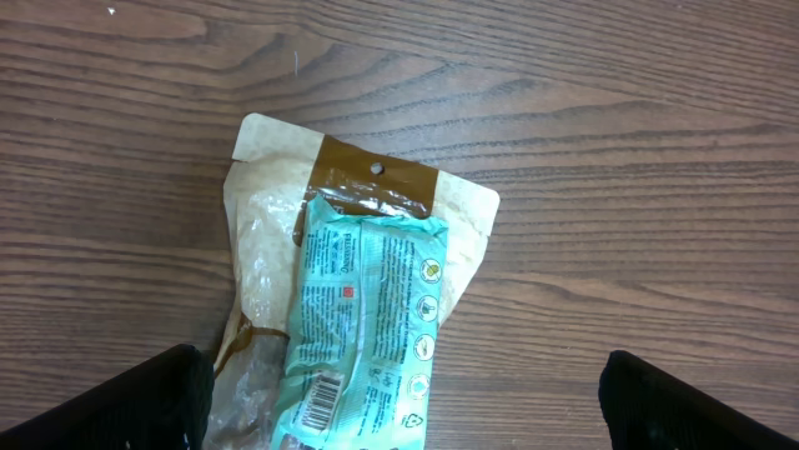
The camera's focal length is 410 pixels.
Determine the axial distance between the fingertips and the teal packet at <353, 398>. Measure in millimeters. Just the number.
71
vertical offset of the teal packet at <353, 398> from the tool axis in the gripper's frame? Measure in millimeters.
down 92
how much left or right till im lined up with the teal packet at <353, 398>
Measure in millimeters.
left 22
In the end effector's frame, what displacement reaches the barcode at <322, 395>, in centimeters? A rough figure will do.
left 4, then down 9, then forward 7
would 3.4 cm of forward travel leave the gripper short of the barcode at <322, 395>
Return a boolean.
True
